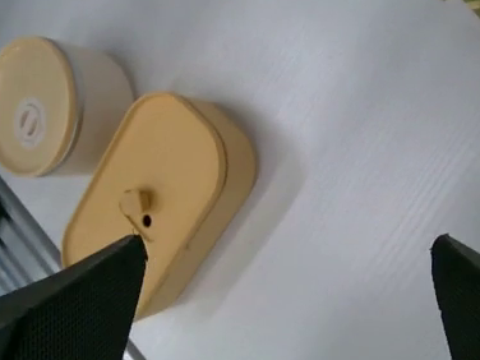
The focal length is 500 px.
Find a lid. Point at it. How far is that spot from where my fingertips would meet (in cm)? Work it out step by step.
Where the fingertips would meet: at (284, 244), depth ≈ 14.9 cm
Lid: at (30, 95), depth ≈ 40.1 cm
Ahead = object depth - fingertip depth = 40.1 - 14.9 = 25.2 cm
Right of the fingertips ≈ -21.2 cm
Down from the fingertips ≈ -8.6 cm
Straight-line distance = √(ahead² + right² + down²) = √(25.2² + (-21.2)² + (-8.6)²) = 34.0 cm
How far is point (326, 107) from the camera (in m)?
0.35
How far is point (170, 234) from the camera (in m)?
0.36
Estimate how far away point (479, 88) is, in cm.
30.2
